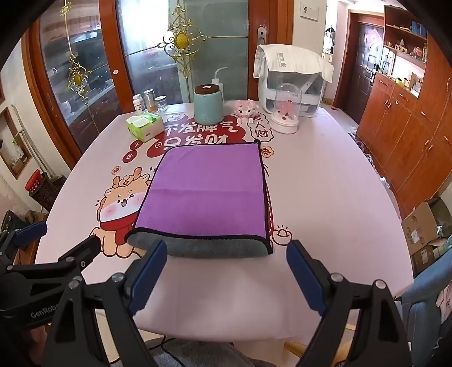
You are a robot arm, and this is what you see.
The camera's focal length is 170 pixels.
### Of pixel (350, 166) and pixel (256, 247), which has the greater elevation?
Pixel (256, 247)

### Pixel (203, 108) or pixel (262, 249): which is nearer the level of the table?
Pixel (262, 249)

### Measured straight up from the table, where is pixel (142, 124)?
6.4 cm

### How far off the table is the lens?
31.8 cm

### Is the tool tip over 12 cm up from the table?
Yes

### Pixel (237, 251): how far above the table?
1.9 cm

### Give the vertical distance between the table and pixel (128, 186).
0.0 cm

